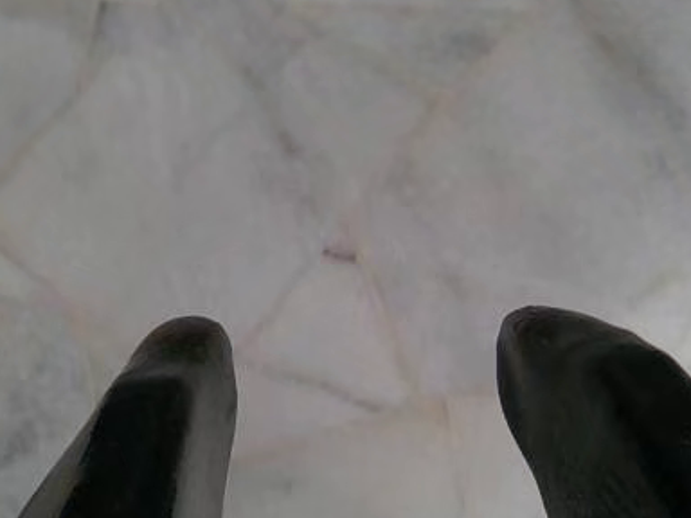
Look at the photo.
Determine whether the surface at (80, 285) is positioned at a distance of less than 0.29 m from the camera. No
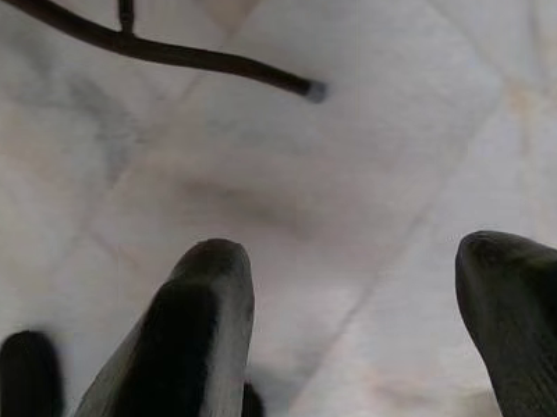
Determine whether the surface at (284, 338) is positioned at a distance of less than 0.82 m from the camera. Yes
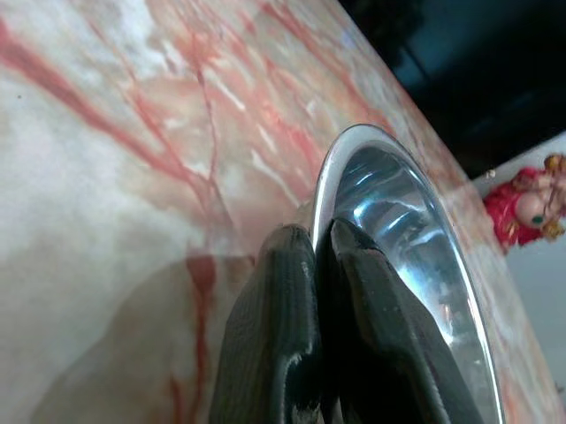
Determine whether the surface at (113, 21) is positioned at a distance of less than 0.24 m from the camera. Yes
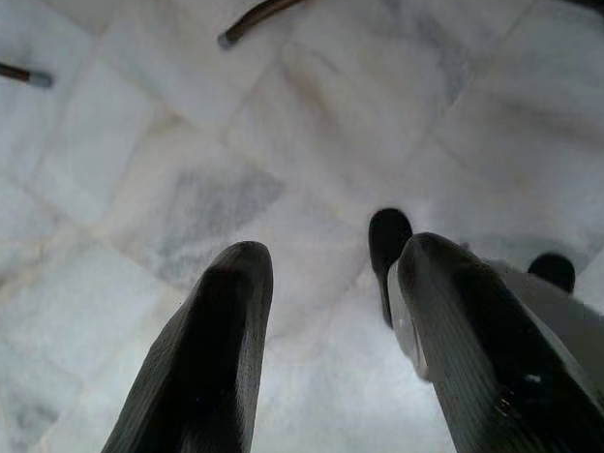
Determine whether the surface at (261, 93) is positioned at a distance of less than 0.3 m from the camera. No
